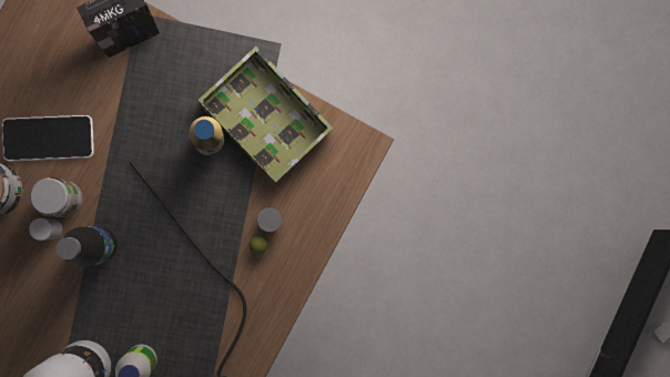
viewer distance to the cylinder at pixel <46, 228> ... 3.9 ft
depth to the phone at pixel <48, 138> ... 4.1 ft
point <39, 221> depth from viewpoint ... 3.9 ft
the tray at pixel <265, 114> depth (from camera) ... 4.3 ft
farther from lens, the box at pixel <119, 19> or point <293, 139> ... Point <293, 139>
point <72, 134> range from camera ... 4.2 ft
